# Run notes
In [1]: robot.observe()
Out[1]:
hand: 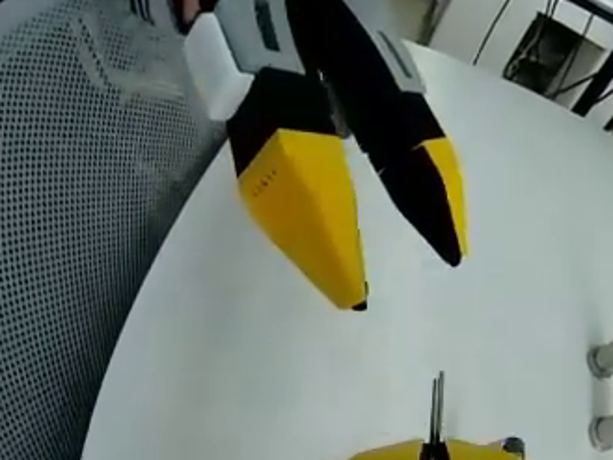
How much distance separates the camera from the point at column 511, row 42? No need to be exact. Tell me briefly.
About 1.60 metres from the camera.
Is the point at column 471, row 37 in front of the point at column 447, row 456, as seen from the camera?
no
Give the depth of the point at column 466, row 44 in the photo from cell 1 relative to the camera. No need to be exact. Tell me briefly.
Approximately 1.75 metres.
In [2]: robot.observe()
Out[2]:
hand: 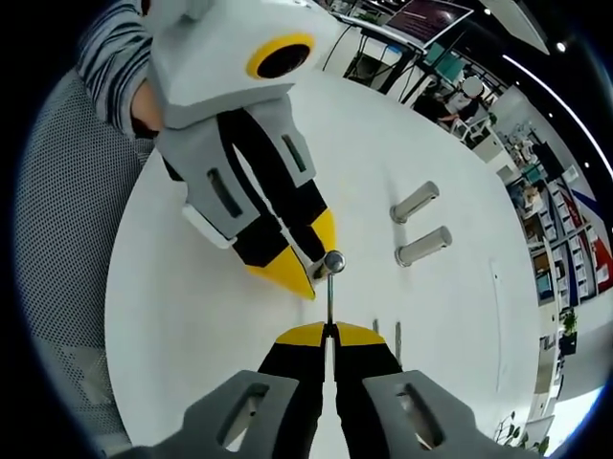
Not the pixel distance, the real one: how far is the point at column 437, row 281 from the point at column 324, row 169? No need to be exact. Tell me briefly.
~0.20 metres
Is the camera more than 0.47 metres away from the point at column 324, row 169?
no
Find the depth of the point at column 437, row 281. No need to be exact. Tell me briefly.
Around 0.22 metres.
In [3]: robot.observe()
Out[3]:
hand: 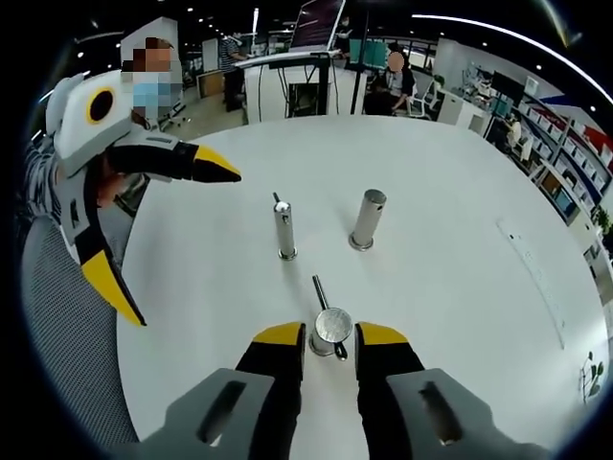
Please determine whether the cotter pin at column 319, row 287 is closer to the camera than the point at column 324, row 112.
yes
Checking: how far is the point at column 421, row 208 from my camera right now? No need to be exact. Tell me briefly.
About 0.26 metres.
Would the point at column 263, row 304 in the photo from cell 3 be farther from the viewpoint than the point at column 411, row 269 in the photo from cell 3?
no
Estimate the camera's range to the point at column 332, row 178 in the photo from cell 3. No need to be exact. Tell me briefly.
About 0.28 metres from the camera.
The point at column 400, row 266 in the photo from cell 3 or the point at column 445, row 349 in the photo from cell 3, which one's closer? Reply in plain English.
Going with the point at column 445, row 349 in the photo from cell 3.
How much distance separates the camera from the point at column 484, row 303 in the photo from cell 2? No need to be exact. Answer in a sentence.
The point at column 484, row 303 in the photo from cell 2 sits about 0.25 metres away.
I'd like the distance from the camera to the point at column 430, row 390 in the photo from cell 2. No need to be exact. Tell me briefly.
Roughly 0.04 metres from the viewpoint.
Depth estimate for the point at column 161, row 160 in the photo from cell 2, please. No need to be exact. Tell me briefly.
0.16 metres.
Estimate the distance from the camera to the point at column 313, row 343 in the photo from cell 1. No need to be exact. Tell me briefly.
Around 0.20 metres.
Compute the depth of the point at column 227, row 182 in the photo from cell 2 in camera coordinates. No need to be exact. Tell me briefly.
Around 0.09 metres.
